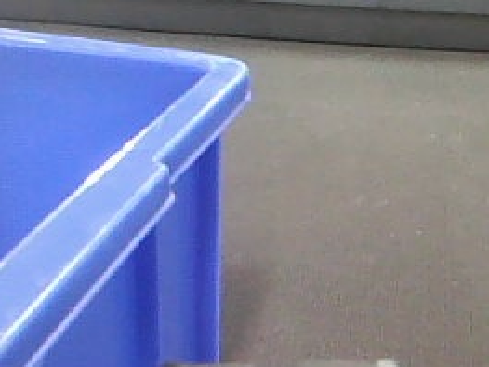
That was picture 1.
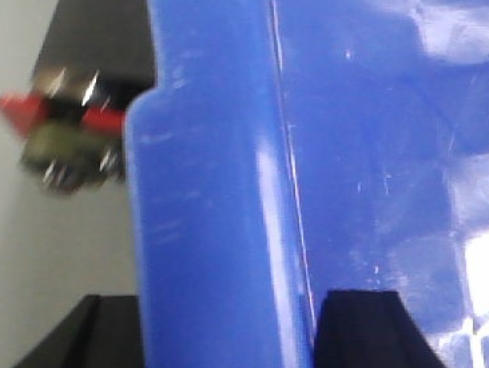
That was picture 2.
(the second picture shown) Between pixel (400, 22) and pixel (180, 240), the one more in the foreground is pixel (180, 240).
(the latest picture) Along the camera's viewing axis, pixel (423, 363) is 89mm out.
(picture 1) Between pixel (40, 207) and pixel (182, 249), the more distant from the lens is pixel (40, 207).
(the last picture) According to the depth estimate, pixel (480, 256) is 259mm from the camera.
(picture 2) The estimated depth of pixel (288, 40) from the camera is 269mm.
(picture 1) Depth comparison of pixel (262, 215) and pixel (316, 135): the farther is pixel (316, 135).
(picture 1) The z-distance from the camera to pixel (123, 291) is 329mm.
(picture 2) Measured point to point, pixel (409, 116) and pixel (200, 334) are 197mm apart.
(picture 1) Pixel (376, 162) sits 708mm from the camera.
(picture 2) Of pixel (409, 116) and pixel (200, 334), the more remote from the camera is pixel (409, 116).
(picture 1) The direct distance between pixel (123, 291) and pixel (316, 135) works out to 443mm.
